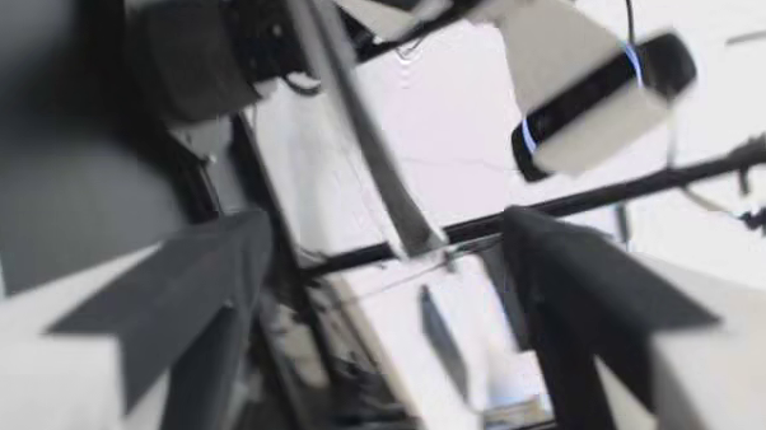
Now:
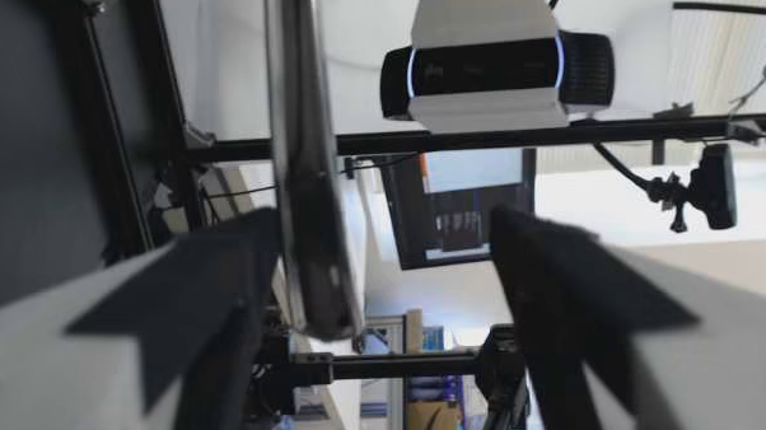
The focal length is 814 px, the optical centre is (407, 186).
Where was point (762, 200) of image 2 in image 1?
out of view
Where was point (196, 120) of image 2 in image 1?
[305, 241]
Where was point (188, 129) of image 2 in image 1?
[299, 250]
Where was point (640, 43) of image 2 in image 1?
[704, 91]
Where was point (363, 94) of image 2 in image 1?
[451, 189]
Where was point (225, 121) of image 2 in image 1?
[330, 237]
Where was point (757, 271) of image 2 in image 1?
out of view
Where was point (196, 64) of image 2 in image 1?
[295, 191]
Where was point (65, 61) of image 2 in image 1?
[188, 209]
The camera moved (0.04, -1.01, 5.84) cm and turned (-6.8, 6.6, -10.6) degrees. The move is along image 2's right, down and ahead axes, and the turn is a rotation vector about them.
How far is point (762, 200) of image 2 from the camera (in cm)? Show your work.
Same point in image 1: out of view, so can't triangulate
Depth by eye ~ 223.8 cm
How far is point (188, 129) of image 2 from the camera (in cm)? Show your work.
Same point in image 1: (299, 250)
Lens distortion: small
Without the rotation = (299, 250) rotated by (6.8, -6.6, 10.6) degrees = (201, 124)
Shift in x = 201 - 188 = 13 px
Pixels from centre = 201 - 407 = -206 px
Depth = (focal length * move right - pixels from centre * move ahead) / shift = (814 * 0.04 - (-206) * 5.84) / 13 = (32.56 - (-1203.04)) / 13 = 1235.6 / 13 = 95.0 cm
